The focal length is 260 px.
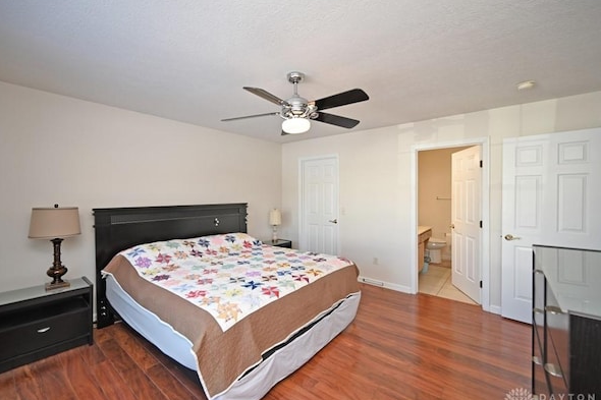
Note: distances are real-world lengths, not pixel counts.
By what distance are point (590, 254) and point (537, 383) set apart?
90cm

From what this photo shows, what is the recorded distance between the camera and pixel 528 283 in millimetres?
2944

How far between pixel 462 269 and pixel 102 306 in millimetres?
4615

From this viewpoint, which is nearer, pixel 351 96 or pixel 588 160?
pixel 351 96

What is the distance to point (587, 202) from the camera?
2632 millimetres

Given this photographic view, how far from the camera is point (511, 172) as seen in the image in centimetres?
302

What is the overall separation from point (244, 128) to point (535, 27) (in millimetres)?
3243

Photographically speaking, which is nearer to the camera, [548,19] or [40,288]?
[548,19]

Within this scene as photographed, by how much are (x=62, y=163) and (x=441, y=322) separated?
4.38 metres

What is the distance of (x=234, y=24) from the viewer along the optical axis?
59.4 inches

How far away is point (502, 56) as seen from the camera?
6.37ft

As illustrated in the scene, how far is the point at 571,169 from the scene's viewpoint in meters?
2.70

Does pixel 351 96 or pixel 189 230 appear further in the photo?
pixel 189 230

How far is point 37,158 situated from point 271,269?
8.29 feet

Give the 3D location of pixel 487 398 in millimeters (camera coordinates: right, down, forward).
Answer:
(1282, 1367, 1837)

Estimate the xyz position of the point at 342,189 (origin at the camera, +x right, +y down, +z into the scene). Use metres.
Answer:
(0.71, -0.17, 4.43)

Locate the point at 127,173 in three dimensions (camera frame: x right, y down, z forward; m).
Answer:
(-2.08, -0.32, 3.03)

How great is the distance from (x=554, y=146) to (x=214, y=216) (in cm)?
415

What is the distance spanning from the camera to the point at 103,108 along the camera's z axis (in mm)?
2831

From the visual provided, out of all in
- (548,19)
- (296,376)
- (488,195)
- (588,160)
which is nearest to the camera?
(548,19)

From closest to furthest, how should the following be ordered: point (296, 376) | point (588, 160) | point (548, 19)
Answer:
point (548, 19) < point (296, 376) < point (588, 160)

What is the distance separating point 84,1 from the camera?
130 centimetres

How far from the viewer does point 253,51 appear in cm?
179
